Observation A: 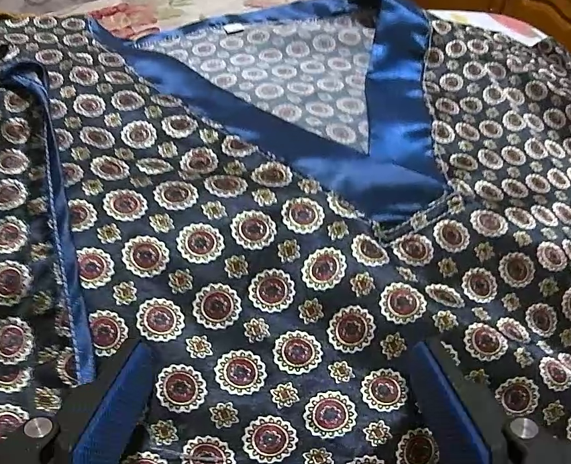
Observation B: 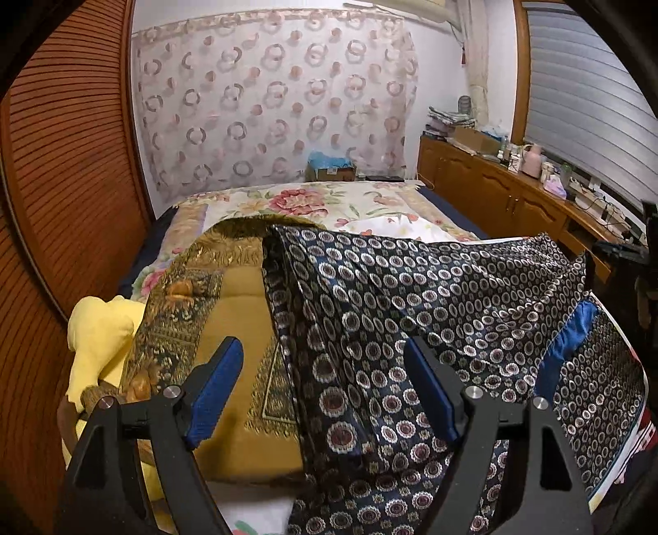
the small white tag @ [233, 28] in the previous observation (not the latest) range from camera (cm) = 26.6
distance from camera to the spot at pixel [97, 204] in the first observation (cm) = 13.9
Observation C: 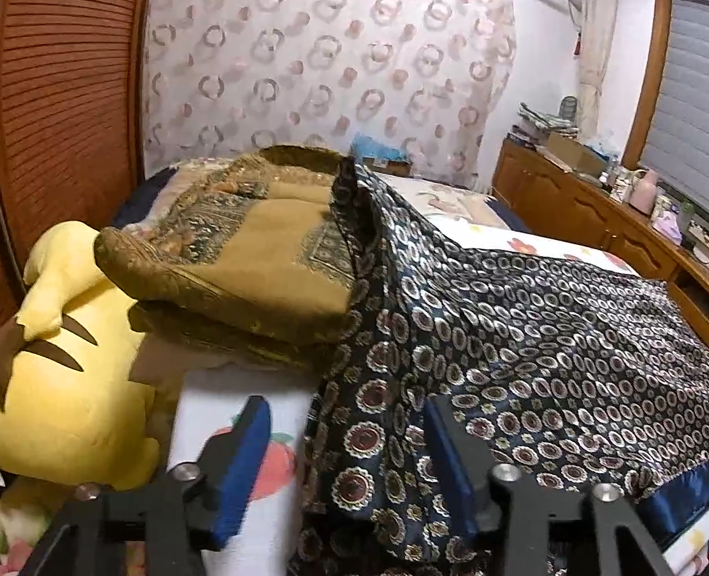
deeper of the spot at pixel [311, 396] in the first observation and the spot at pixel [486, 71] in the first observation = spot at pixel [486, 71] in the first observation
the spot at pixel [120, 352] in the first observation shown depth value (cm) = 9.8
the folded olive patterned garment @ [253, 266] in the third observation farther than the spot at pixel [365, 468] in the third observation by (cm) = 7.0
